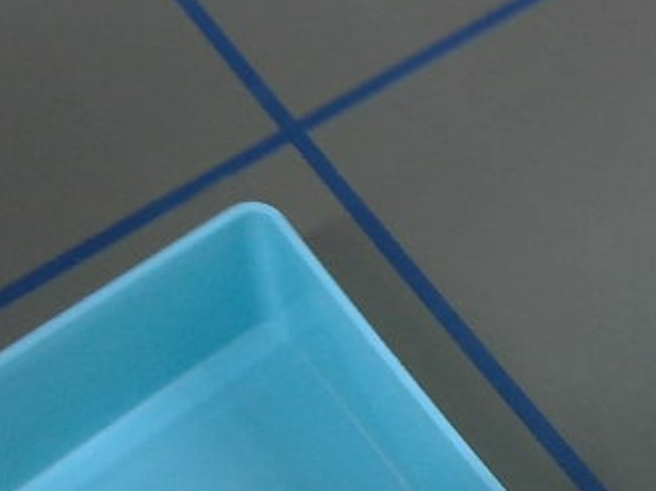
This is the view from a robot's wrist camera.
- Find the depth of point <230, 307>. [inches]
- I'd estimate 16.7 inches.
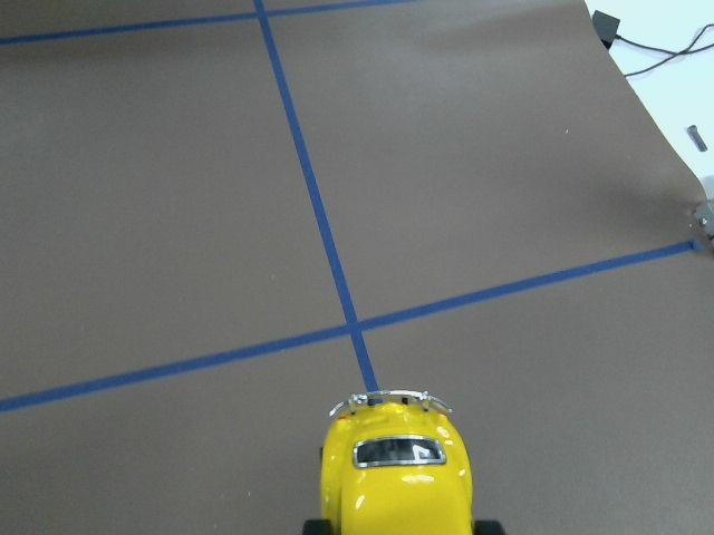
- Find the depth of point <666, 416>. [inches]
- I'd estimate 17.3 inches.
